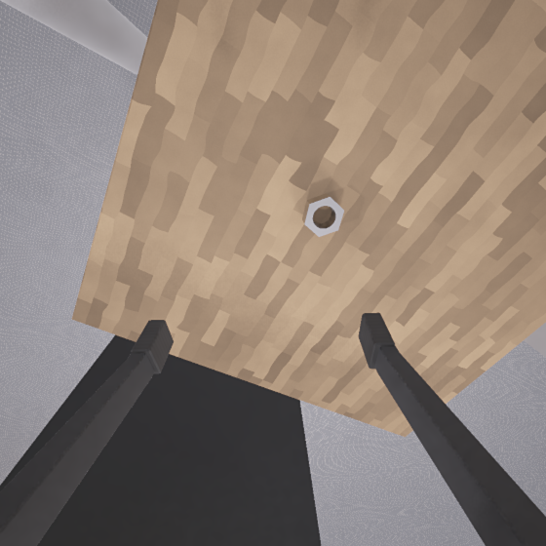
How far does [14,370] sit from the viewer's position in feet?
5.011

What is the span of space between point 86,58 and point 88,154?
1.045ft

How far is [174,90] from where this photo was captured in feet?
0.659

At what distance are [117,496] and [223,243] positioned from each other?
441mm

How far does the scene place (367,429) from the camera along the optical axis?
1911 mm

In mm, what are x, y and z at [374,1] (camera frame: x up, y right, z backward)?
(191, 72, -182)

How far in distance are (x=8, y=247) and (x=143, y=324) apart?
1408 millimetres

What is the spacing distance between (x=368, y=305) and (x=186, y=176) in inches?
9.16

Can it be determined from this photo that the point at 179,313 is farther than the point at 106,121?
No

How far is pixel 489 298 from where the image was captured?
0.986ft

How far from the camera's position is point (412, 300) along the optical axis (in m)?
0.298

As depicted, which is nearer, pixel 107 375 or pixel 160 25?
pixel 160 25

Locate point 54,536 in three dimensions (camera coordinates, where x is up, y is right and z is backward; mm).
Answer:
(-343, -285, -337)

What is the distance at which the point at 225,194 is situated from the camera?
237mm

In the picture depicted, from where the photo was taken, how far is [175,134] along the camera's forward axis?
21.4 centimetres

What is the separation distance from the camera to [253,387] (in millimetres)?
706

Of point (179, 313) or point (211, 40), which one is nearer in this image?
point (211, 40)

